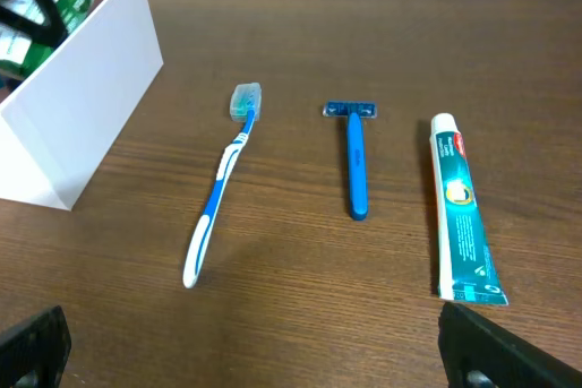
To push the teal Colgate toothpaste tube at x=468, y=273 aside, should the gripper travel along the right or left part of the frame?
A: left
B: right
B: right
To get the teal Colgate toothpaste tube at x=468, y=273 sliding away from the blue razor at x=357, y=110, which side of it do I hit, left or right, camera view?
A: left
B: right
A: left
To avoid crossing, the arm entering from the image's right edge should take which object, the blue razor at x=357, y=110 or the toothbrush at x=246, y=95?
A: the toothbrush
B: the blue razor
B: the blue razor
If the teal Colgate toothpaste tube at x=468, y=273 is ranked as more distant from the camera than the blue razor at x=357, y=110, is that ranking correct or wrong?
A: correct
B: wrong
B: wrong
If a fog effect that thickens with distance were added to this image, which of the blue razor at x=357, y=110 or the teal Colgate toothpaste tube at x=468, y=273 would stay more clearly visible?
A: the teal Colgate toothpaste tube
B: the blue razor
A: the teal Colgate toothpaste tube
